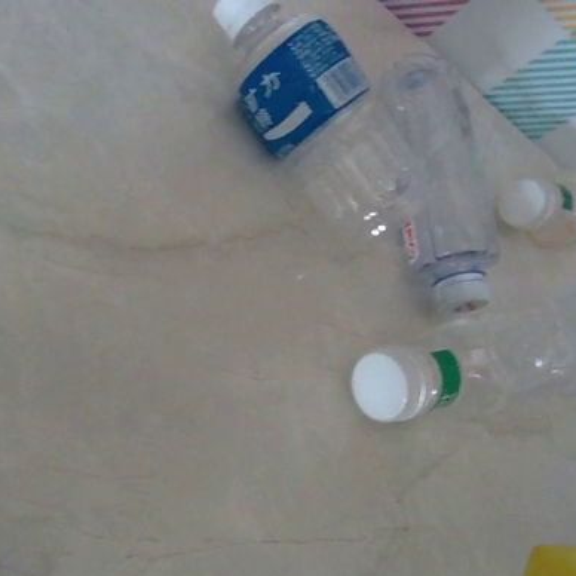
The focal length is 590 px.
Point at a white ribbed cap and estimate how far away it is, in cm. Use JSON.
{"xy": [524, 204], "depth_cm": 46.0}
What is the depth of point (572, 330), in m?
0.519
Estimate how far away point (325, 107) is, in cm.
30.7
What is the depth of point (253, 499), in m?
0.278
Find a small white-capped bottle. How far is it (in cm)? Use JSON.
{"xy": [486, 360], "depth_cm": 32.5}
